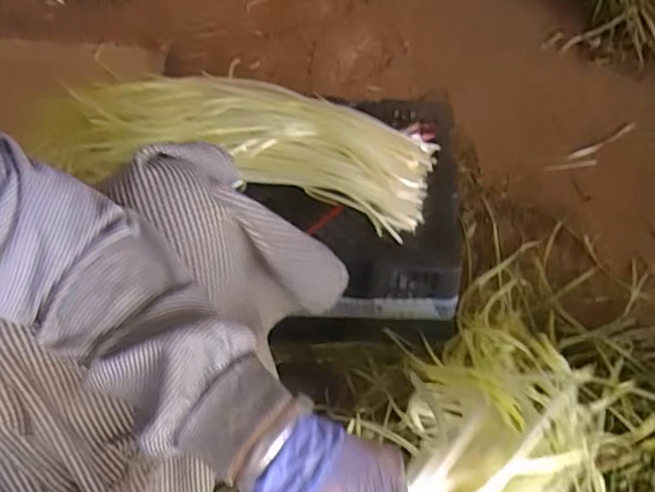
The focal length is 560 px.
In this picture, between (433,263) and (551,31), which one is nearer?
(433,263)

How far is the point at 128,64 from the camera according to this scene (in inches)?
44.21

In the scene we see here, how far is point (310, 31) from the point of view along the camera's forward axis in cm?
127.6

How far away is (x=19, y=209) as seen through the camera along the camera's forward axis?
290 mm

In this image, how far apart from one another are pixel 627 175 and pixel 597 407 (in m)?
0.49

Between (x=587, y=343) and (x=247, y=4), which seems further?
(x=247, y=4)

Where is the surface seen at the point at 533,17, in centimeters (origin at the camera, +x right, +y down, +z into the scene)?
(46.1, -51.2, 127.7)

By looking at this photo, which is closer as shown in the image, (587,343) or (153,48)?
(587,343)

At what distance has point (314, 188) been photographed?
658 mm

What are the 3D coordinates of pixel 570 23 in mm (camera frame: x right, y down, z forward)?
(517, -474, 1216)

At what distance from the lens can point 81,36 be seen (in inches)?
47.00

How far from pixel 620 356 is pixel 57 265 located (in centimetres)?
63.5

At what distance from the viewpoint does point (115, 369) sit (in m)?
0.29

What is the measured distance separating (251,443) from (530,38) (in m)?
1.23

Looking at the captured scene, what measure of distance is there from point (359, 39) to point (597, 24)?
18.85 inches

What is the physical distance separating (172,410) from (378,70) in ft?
3.24

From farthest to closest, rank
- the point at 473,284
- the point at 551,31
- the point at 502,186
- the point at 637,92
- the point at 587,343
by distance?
the point at 551,31
the point at 637,92
the point at 502,186
the point at 473,284
the point at 587,343

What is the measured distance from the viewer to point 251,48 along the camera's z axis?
44.57 inches

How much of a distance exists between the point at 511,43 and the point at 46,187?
3.957ft

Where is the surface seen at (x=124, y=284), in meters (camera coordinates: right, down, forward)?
(-0.111, 0.021, 0.303)

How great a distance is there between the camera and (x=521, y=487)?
31.4cm

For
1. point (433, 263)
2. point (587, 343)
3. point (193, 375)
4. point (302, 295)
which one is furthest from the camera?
point (587, 343)

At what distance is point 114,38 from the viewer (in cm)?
118.1
